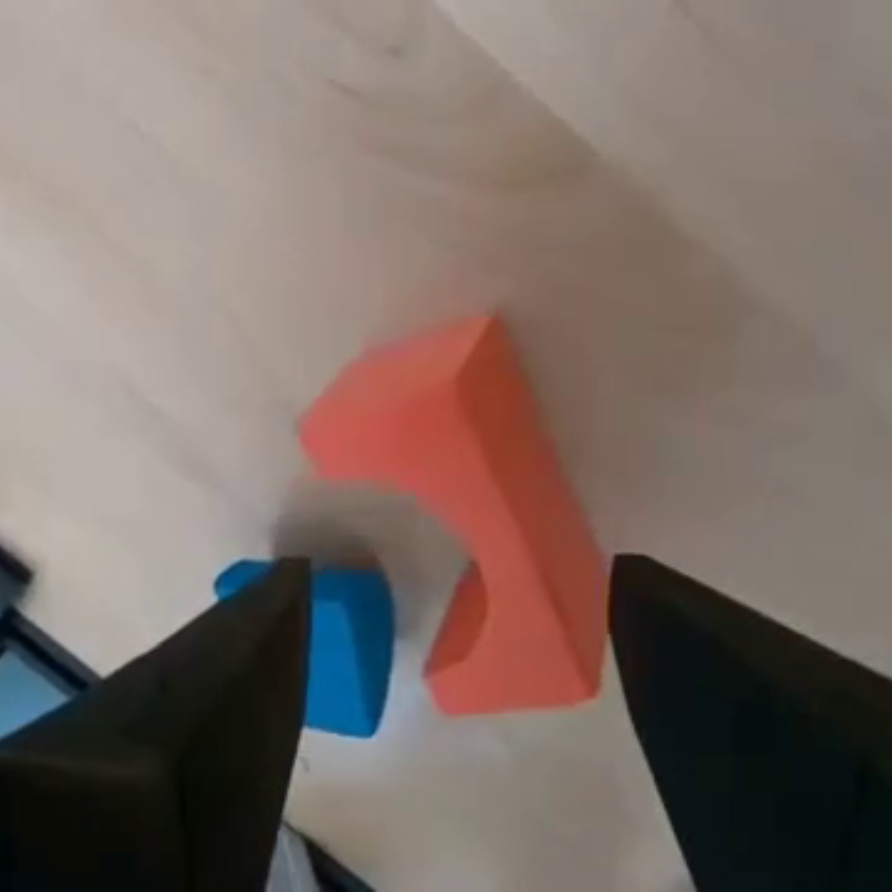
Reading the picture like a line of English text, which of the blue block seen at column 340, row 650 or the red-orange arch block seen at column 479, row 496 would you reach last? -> the red-orange arch block
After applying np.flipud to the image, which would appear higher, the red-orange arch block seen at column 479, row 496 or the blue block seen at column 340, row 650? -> the blue block
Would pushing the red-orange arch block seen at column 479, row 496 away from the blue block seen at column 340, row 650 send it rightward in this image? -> yes
